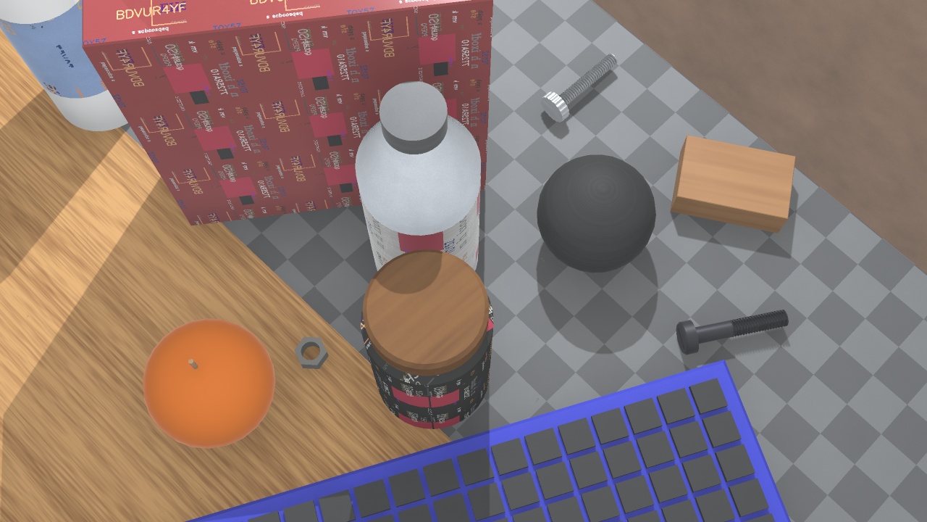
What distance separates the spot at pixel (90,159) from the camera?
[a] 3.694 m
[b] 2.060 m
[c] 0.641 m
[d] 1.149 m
c
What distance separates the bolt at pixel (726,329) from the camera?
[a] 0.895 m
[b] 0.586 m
b
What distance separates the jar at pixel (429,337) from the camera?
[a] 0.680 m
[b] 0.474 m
b
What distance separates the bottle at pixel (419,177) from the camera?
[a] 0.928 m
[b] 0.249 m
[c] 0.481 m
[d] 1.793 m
c
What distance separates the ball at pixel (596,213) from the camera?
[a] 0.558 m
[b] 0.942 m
a
